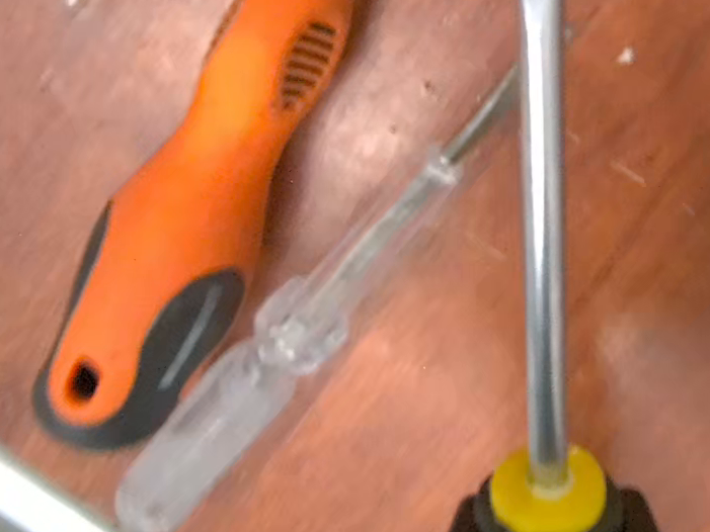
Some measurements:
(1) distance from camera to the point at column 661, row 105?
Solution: About 106mm
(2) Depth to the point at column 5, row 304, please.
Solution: About 159mm
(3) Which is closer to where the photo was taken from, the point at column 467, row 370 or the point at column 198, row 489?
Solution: The point at column 467, row 370
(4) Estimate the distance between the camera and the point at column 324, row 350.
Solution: About 144mm
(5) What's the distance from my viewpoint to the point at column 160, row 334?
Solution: About 123mm
